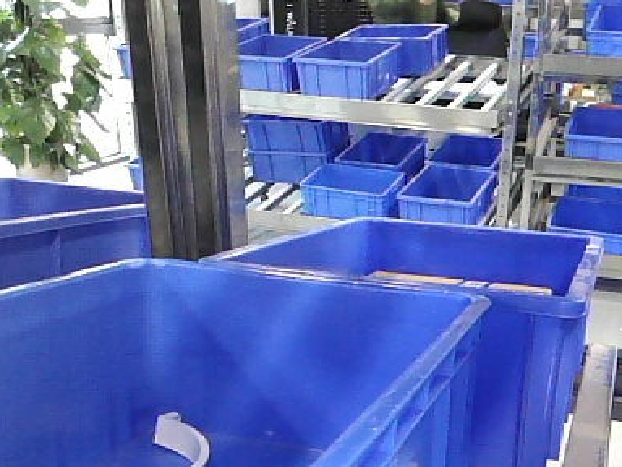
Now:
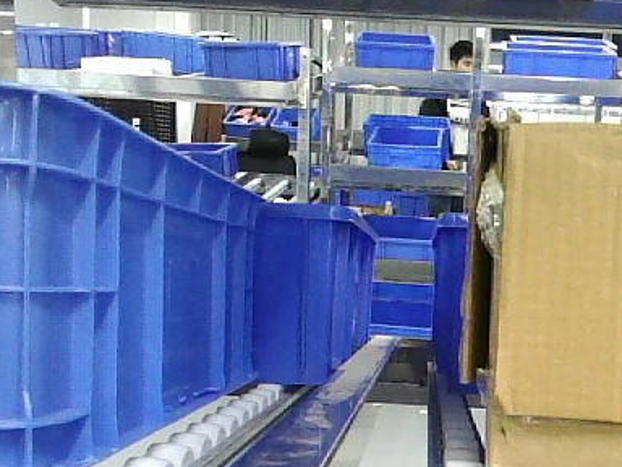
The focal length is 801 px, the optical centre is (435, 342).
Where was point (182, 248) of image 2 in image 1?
[407, 459]
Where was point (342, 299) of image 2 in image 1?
[565, 384]
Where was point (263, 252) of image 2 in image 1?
[483, 345]
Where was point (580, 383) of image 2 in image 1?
out of view
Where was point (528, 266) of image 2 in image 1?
out of view
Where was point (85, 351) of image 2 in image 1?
out of view
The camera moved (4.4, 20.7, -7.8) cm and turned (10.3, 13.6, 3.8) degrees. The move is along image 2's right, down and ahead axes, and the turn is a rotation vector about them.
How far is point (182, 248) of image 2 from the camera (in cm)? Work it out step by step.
In image 1: (407, 459)
Lens distortion: small
Without the rotation = (407, 459) rotated by (-10.3, -13.6, -3.8) degrees = (219, 628)
Parallax in y = 628 - 248 = 380 px
Pixels from centre = 628 - 342 = 286 px
Depth = (focal length * move down - pixels from centre * move ahead) / parallax = (801 * 20.7 - 286 * (-7.8)) / 380 = (16580.7 - (-2230.8)) / 380 = 18811.5 / 380 = 49.5 cm
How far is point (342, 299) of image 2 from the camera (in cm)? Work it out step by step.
In image 1: (565, 384)
Lens distortion: small
Without the rotation = (565, 384) rotated by (-10.3, -13.6, -3.8) degrees = (382, 528)
Parallax in y = 528 - 299 = 229 px
Pixels from centre = 528 - 342 = 186 px
Depth = (focal length * move down - pixels from centre * move ahead) / parallax = (801 * 20.7 - 186 * (-7.8)) / 229 = (16580.7 - (-1450.8)) / 229 = 18031.5 / 229 = 78.7 cm
